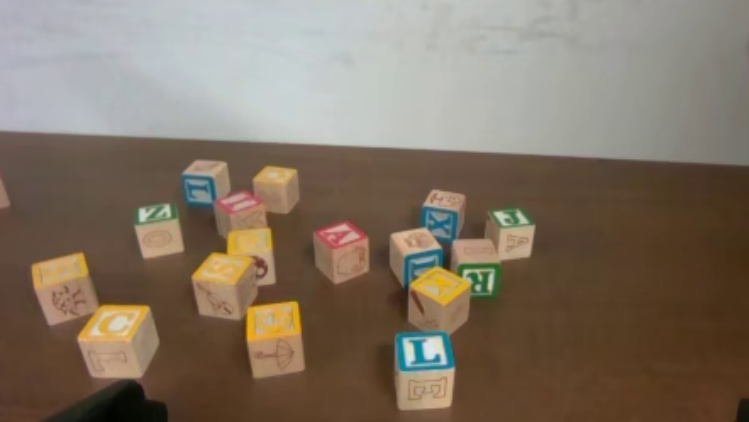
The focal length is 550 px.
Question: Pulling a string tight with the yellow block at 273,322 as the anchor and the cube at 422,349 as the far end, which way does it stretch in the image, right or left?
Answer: right

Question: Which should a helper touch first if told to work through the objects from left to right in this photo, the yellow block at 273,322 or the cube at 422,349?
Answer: the yellow block

